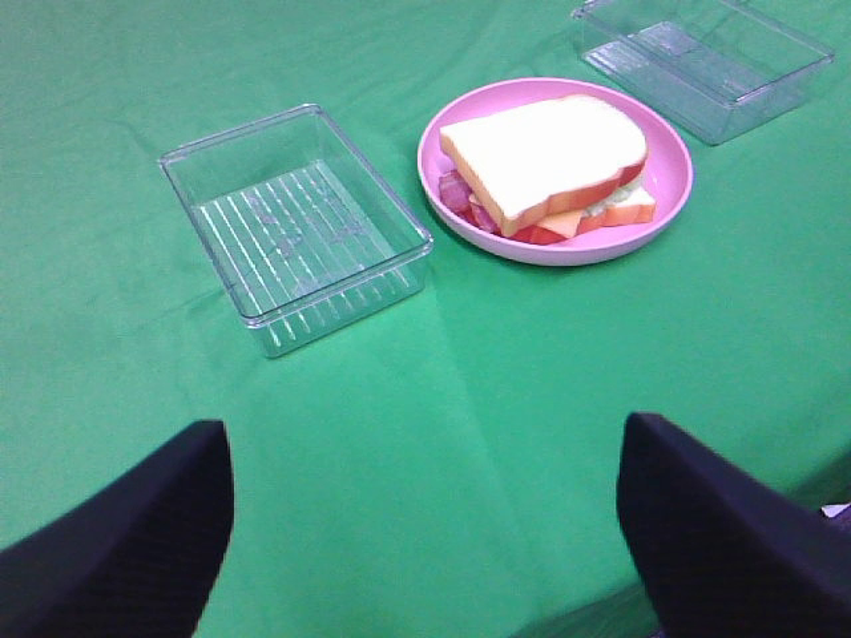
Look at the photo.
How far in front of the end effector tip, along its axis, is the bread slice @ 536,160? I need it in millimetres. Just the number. 392
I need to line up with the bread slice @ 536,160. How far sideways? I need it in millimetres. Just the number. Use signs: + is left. -91
